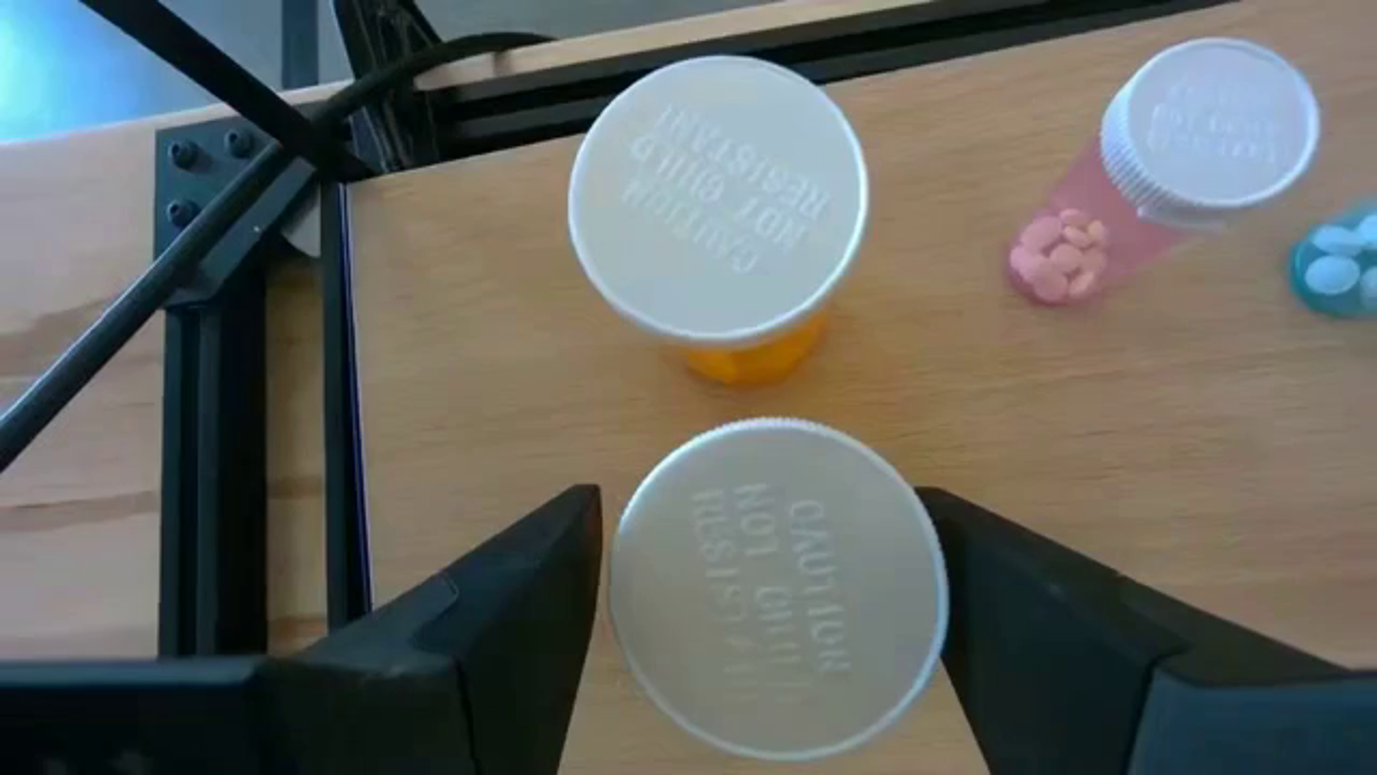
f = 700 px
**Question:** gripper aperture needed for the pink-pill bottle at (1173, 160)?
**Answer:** ~2.3 cm.

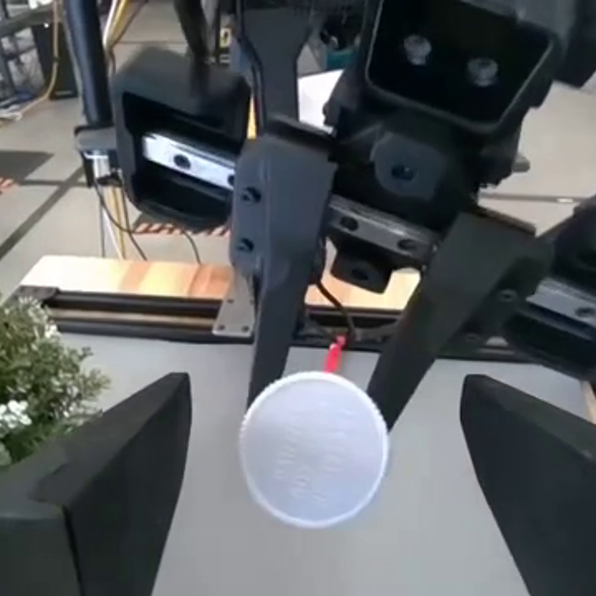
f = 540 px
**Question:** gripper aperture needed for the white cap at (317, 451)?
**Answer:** ~2.7 cm.

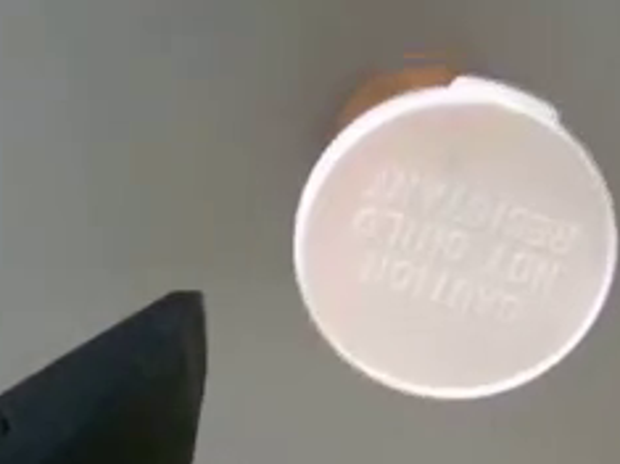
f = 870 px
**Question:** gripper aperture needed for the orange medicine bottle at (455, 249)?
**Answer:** ~4.5 cm.

